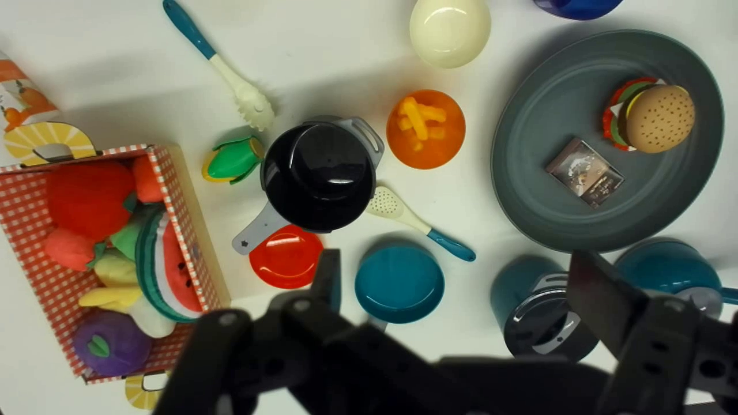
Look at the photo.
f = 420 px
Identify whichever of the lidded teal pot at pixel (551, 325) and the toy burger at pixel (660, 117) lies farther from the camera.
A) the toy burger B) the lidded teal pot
B

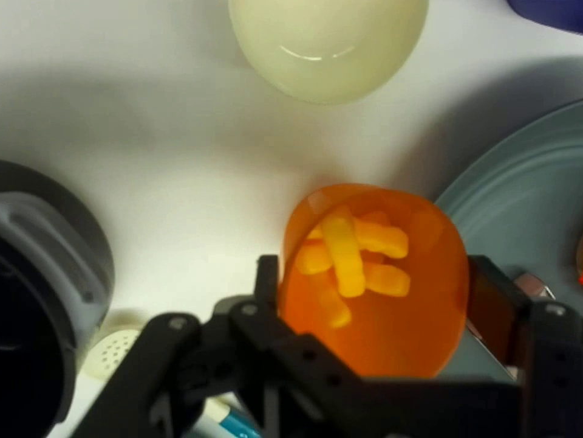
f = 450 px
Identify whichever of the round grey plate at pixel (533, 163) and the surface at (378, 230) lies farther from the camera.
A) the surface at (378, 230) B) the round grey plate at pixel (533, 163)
B

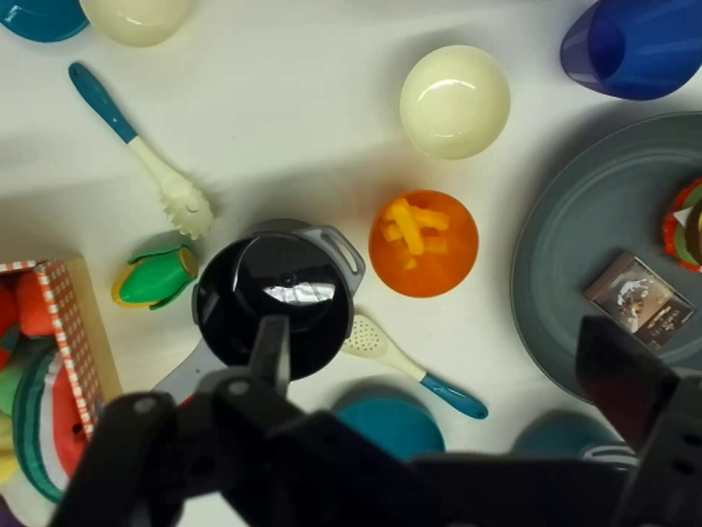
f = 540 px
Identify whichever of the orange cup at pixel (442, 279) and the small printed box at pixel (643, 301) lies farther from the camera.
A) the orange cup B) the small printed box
B

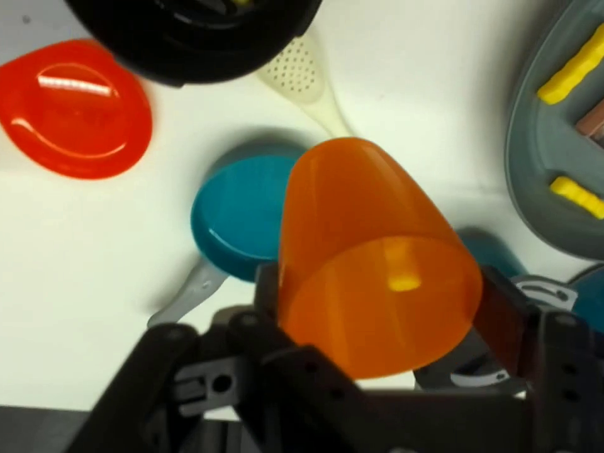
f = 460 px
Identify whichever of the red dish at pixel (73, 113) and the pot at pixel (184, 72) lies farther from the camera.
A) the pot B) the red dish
B

